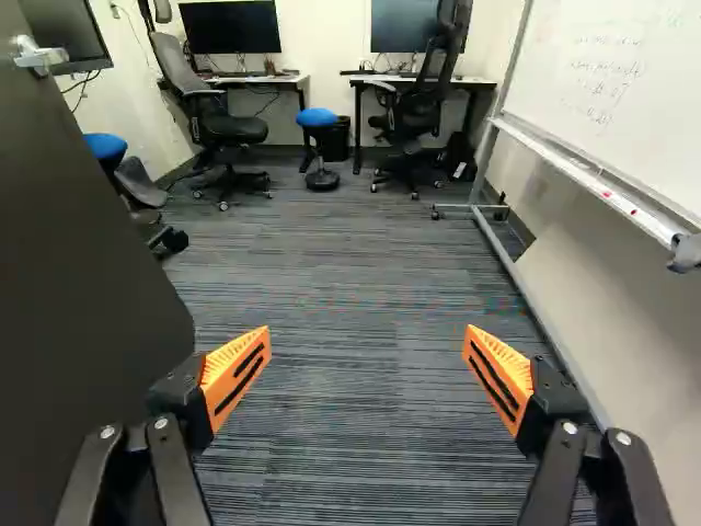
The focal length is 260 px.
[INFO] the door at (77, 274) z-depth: 547 mm
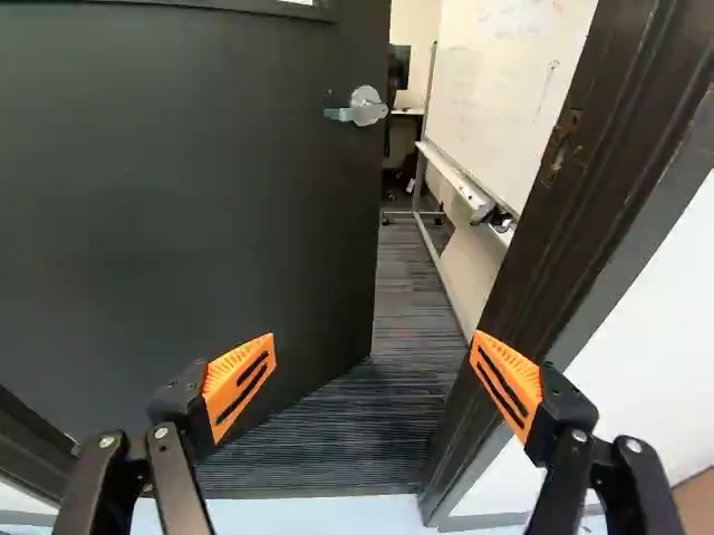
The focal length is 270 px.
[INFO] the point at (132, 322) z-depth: 590 mm
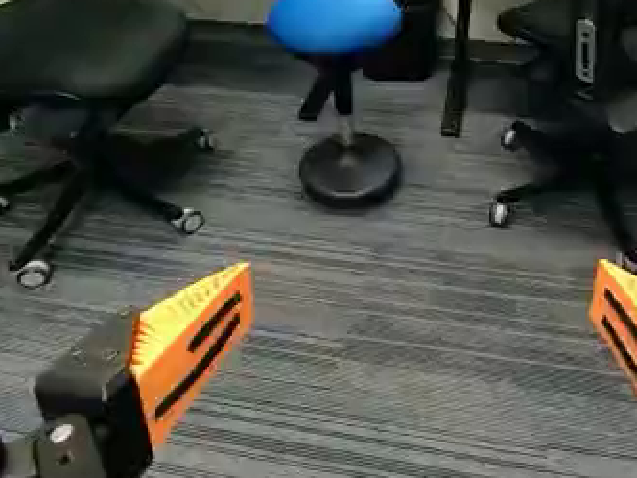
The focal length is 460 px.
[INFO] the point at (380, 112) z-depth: 1724 mm
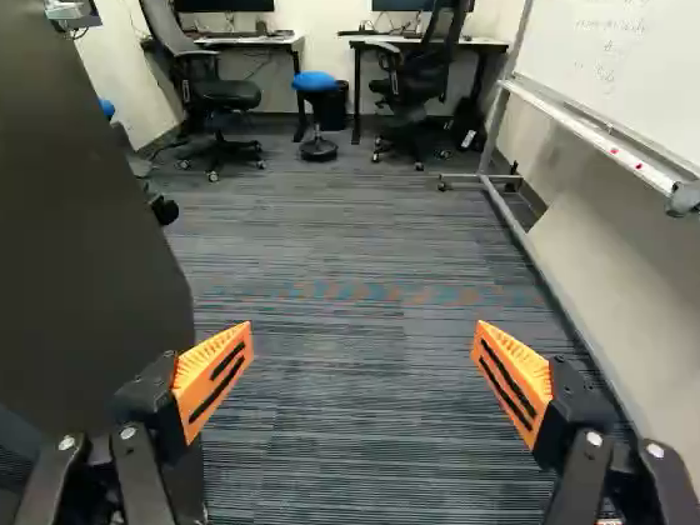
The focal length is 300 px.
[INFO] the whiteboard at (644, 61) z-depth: 824 mm
